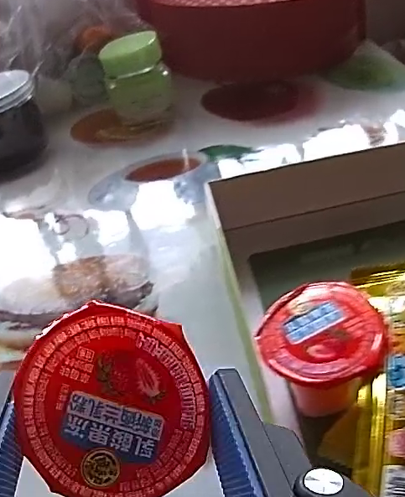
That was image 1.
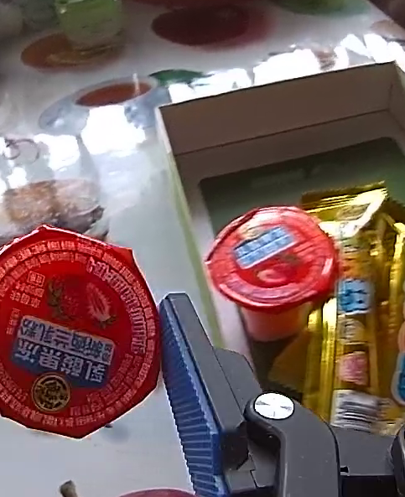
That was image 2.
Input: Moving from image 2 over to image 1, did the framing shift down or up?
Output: up
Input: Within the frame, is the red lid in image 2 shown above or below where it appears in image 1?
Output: above
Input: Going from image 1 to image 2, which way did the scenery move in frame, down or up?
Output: up
